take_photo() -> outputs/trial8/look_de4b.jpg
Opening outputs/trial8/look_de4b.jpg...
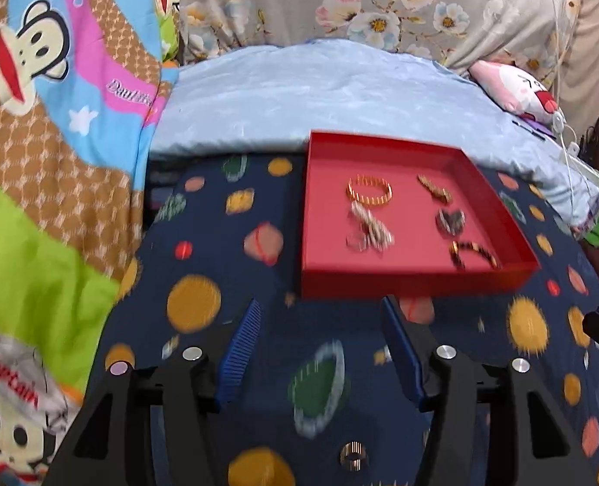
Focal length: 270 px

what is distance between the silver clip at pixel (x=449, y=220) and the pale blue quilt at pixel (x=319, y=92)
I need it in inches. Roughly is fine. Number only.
16
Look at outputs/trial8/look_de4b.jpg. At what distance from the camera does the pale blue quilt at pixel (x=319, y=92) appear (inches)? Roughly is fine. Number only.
20
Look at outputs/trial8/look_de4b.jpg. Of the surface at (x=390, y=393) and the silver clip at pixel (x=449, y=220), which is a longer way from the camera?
silver clip at pixel (x=449, y=220)
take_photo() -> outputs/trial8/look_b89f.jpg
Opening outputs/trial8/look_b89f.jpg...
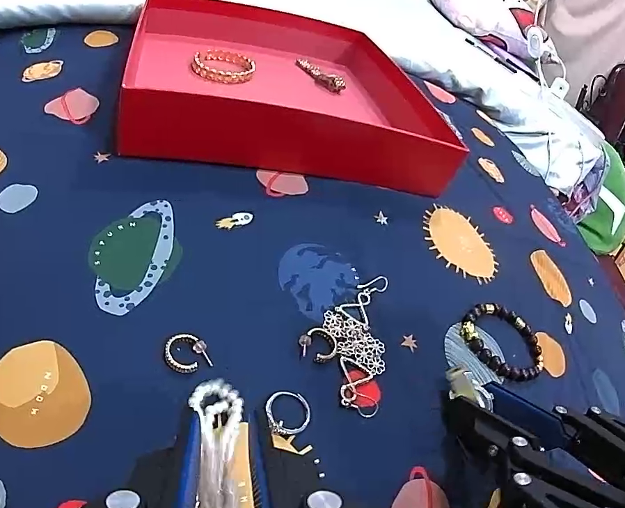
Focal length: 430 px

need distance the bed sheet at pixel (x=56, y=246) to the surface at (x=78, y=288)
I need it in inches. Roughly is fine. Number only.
1
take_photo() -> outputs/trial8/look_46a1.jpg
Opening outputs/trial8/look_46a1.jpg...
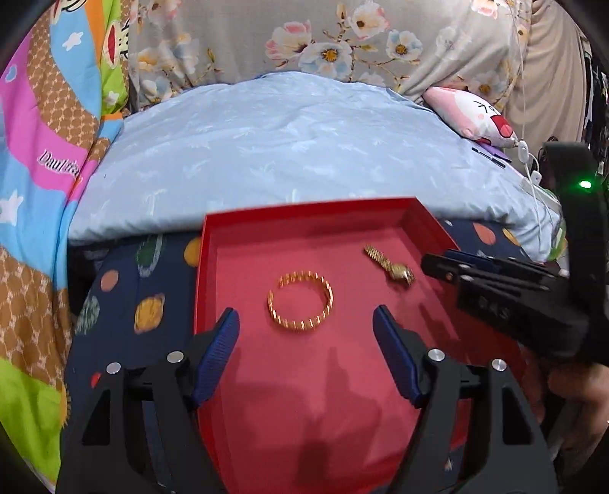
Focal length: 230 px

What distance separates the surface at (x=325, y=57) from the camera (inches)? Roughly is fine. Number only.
28
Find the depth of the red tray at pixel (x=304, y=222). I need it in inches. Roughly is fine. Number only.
10
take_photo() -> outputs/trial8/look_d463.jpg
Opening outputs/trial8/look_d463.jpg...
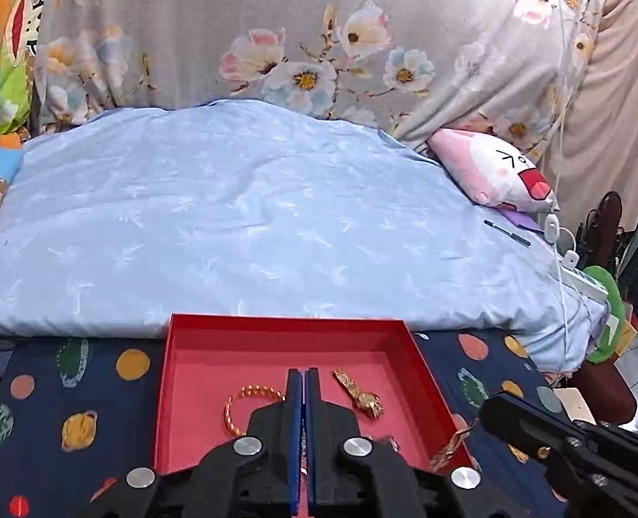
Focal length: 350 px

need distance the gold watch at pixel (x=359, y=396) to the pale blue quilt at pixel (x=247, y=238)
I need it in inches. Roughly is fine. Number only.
10
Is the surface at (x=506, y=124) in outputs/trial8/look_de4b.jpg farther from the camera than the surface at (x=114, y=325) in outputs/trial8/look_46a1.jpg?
yes
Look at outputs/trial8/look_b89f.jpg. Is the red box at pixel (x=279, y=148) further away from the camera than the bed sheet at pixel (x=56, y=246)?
yes
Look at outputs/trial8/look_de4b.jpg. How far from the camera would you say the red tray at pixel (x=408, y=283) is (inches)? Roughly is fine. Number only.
8
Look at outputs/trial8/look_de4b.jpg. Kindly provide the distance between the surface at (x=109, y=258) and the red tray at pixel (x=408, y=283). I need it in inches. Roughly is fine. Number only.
13
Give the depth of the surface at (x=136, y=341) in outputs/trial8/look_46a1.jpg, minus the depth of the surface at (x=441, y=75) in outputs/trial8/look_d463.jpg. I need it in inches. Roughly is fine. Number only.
-32
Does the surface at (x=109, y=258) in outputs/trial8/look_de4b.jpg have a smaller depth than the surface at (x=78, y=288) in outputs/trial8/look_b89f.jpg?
no
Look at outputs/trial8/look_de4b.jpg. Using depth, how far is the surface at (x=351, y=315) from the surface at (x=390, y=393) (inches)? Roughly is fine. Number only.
3
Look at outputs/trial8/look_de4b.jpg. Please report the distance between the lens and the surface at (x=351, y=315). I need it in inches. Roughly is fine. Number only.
9
